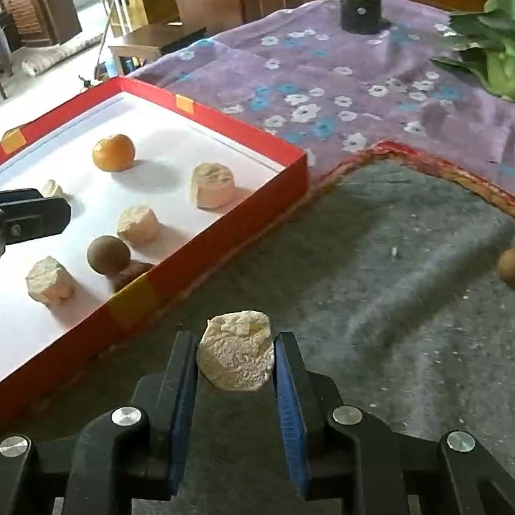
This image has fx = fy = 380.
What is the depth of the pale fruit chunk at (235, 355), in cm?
12.0
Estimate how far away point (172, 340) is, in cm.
18.9
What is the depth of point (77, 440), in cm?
6.9
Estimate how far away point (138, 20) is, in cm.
187.4
